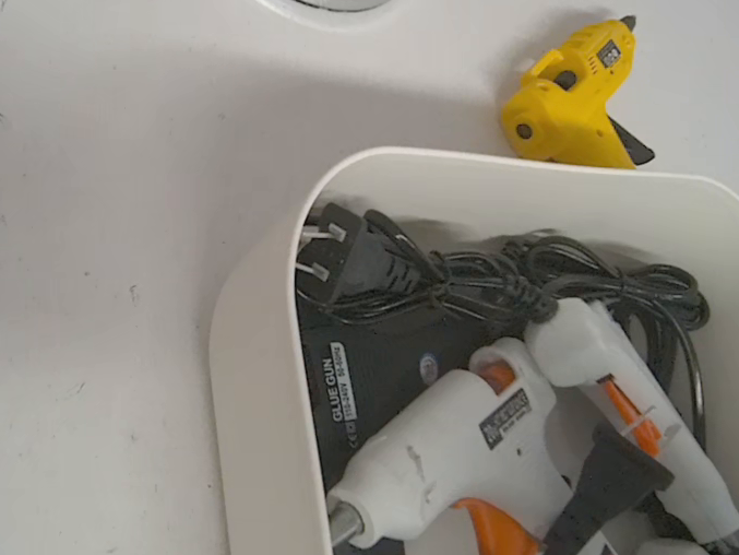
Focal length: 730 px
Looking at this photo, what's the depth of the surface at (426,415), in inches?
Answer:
10.5 in
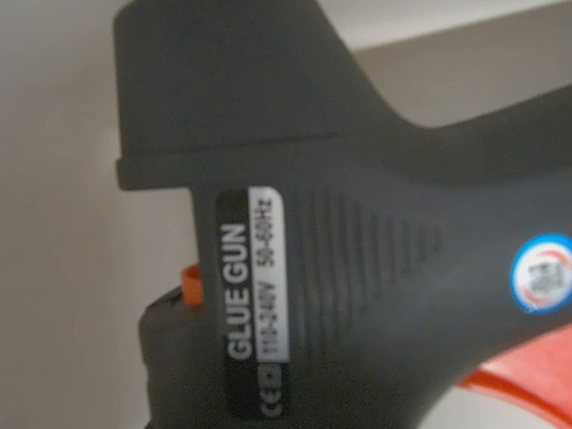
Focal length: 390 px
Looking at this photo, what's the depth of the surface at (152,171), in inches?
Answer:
2.3 in
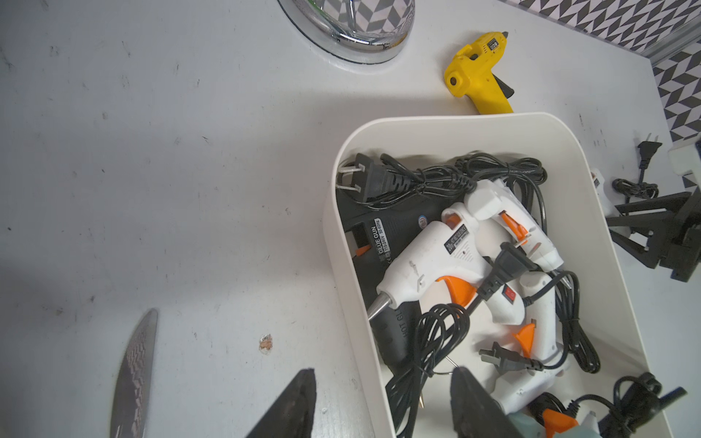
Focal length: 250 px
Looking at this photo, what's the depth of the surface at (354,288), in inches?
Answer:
5.9 in
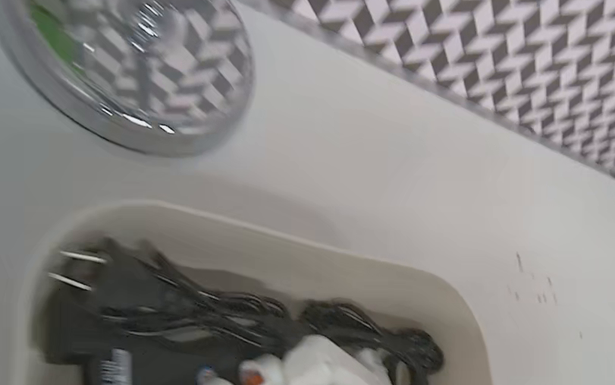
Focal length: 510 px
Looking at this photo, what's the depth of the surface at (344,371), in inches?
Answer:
10.8 in
